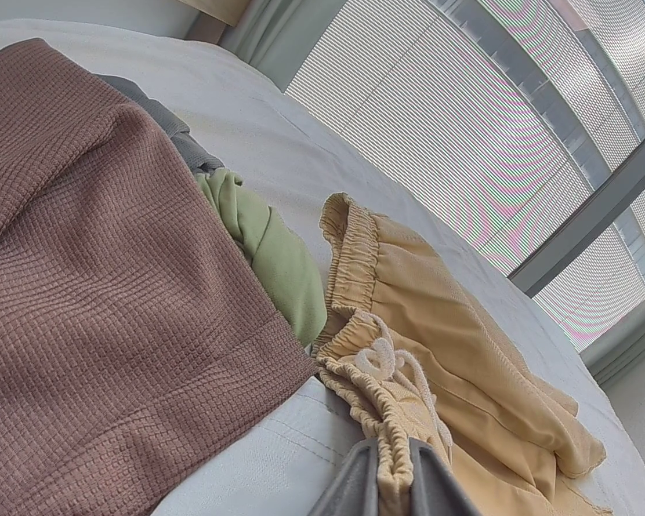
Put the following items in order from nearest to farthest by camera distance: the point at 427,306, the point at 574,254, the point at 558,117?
the point at 427,306 < the point at 558,117 < the point at 574,254

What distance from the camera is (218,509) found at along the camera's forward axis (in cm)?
7.2

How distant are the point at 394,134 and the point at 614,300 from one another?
1501 mm

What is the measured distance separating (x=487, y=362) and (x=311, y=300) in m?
0.133

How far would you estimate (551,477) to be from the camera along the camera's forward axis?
0.545 feet

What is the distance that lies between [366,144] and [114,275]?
3.617 feet

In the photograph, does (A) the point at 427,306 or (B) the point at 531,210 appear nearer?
(A) the point at 427,306

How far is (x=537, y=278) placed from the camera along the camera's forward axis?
117.5 centimetres

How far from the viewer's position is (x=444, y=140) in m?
1.048

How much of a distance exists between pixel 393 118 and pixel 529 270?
3.106 ft

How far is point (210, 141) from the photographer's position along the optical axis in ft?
1.092

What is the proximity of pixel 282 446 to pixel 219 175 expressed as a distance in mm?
149

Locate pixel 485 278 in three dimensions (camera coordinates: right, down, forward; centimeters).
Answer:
(45.5, 5.3, 75.9)

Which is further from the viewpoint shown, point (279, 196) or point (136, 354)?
point (279, 196)

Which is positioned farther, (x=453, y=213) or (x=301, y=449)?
(x=453, y=213)

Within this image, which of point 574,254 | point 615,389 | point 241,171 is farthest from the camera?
point 615,389

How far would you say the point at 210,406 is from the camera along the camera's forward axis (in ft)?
0.312

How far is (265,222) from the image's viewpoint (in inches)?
7.04

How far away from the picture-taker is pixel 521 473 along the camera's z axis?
0.533 ft

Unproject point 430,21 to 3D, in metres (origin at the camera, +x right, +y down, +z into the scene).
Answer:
(0.329, -0.841, 0.860)

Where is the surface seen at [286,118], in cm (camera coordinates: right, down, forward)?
(-8.8, -31.6, 66.6)

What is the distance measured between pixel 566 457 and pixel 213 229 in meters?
0.340

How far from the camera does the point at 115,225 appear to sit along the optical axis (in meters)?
0.112
